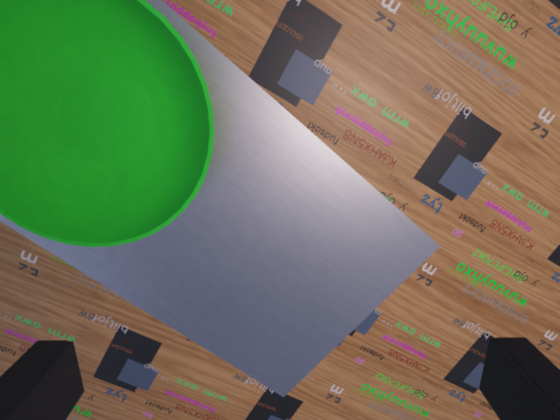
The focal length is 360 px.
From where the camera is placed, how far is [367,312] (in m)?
0.36

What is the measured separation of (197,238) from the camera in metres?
0.32

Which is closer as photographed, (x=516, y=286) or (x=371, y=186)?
(x=371, y=186)

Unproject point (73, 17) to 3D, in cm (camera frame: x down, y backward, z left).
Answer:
(-13.1, -24.5, 14.1)

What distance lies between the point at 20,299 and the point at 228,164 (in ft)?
0.77

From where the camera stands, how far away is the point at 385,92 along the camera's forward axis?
0.955 feet

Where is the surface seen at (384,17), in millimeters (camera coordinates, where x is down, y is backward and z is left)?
(-147, -273, -80)

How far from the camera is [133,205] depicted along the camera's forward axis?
287 mm

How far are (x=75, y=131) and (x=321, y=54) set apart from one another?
8.00 inches

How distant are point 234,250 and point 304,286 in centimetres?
7.6

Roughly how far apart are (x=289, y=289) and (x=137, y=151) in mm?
183

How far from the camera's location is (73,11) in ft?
0.79

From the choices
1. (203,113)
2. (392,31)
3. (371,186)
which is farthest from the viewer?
(371,186)

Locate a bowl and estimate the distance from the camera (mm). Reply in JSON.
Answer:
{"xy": [98, 120], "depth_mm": 282}

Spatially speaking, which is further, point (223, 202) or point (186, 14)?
point (223, 202)

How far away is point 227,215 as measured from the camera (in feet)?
1.04

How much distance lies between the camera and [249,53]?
0.28m

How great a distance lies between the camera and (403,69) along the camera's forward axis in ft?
0.94
